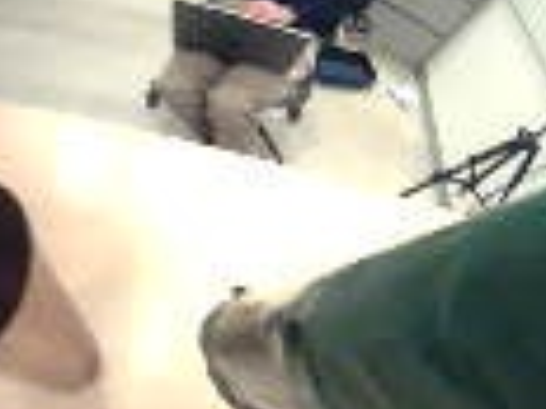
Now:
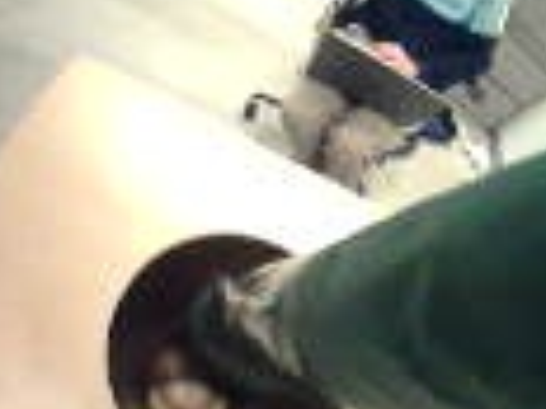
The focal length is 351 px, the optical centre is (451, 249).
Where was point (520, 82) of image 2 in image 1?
[437, 13]
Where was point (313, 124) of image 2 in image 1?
[188, 94]
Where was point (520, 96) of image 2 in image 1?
[439, 27]
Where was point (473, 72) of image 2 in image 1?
[359, 6]
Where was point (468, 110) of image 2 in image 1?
[386, 51]
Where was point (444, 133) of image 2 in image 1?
[364, 80]
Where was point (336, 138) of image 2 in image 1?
[215, 101]
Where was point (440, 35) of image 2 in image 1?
out of view
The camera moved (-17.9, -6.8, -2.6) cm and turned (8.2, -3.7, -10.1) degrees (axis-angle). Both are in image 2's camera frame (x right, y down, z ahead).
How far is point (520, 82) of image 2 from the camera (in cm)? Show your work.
Match in image 1: (437, 13)
Lens distortion: too large to triangulate
Depth ≈ 217.3 cm
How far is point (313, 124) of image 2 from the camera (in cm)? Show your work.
Match in image 1: (188, 94)
Lens distortion: too large to triangulate
Depth ≈ 77.0 cm
